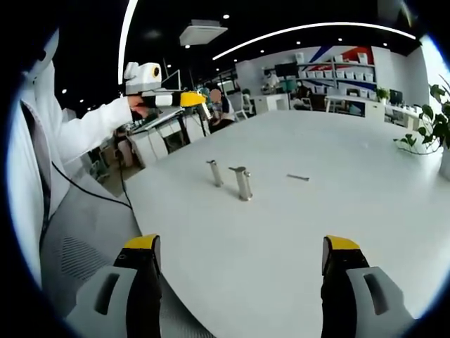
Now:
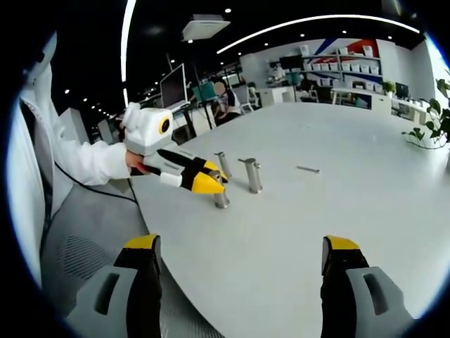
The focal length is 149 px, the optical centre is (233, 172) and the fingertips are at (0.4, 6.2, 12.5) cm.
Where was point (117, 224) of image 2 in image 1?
[111, 227]
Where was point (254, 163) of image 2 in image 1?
[244, 171]
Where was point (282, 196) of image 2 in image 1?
[272, 203]
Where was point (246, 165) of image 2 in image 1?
[236, 173]
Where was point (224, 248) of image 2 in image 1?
[217, 252]
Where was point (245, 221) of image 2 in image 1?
[236, 227]
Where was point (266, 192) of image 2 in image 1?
[257, 200]
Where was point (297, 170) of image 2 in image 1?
[288, 178]
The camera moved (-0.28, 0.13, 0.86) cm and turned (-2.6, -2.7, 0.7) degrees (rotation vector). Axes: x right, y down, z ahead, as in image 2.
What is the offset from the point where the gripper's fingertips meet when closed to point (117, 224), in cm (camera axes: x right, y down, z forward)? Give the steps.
In image 1: (111, 227)
Lens distortion: too large to triangulate
Depth by eye: about 22.0 cm
Right of the camera: about -23.8 cm
Down from the camera: about 10.6 cm
Offset = (right, down, depth) - fingertips = (-23.8, 10.6, 22.0) - (0.4, 6.2, 12.5) = (-24.2, 4.4, 9.5) cm
Would the fingertips close on that exact spot? no
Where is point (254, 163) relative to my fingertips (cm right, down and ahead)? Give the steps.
In image 1: (244, 171)
Lens distortion: small
Corrected for the turn = (244, 171) rotated by (2.6, 2.7, -0.7) degrees = (251, 164)
Parallax in x = 251 - 254 = -3 px, too small to triangulate
Depth by eye: about 24.2 cm
Right of the camera = (x - centre x) * depth / focal length = (254 - 233) * 24.2 / 149 = 3.4 cm
Down from the camera = (y - centre y) * depth / focal length = (163 - 172) * 24.2 / 149 = -1.5 cm
Offset = (right, down, depth) - fingertips = (3.4, -1.5, 24.2) - (0.4, 6.2, 12.5) = (3.0, -7.7, 11.7) cm
Would the fingertips close on that exact spot? no
